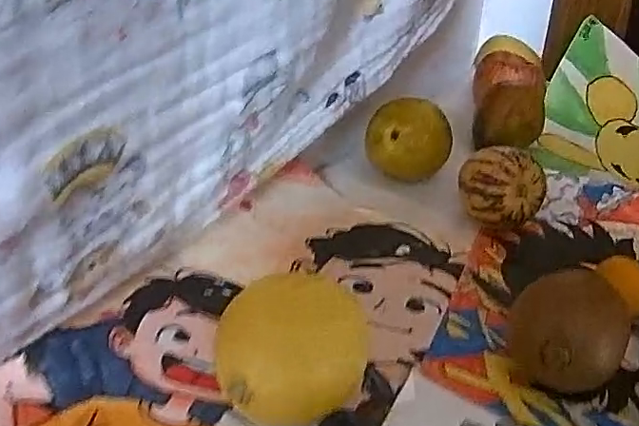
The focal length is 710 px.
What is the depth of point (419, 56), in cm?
53.8
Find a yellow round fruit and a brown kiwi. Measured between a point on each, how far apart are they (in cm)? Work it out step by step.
Yellow round fruit: at (293, 340), depth ≈ 25.0 cm
Brown kiwi: at (567, 323), depth ≈ 27.4 cm
Gap across the image ≈ 12.0 cm
Depth gap = 27.4 - 25.0 = 2.4 cm
Total distance = √(gap across the image² + depth gap²) = √(12.0² + 2.4²) = 12.2 cm
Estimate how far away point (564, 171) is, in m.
0.459
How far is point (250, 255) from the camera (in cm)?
35.5
